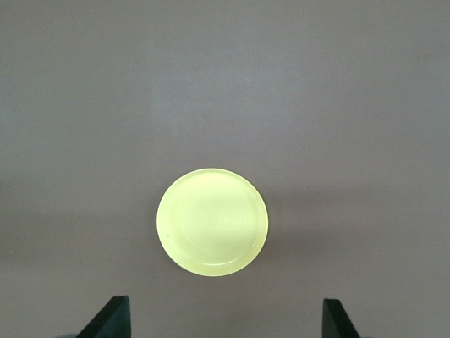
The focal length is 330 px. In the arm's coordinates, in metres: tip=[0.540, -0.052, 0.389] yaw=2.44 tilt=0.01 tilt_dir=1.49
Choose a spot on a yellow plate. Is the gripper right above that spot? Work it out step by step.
Yellow plate: at (211, 214)
Spot straight below the gripper: (240, 192)
Gap right in the image ≈ -0.049 m
Gap up in the image ≈ -0.037 m
Image right, in the arm's axes = (cos(yaw), sin(yaw)) = (cos(2.44), sin(2.44)) = (-0.764, 0.645)
Image up, in the arm's axes = (-sin(yaw), cos(yaw)) = (-0.645, -0.764)
Move = gap right × image right + gap up × image up = -0.049 × (-0.764, 0.645) + (-0.037) × (-0.645, -0.764) = (0.061, -0.003) m
New position = tip + move = (0.540, -0.052) + (0.061, -0.003) = (0.601, -0.055) m
Distance to move = √(0.061² + (-0.003)²) = 0.061 m
Lined up (within 0.02 m)? 0.061 ≥ 0.02, so no
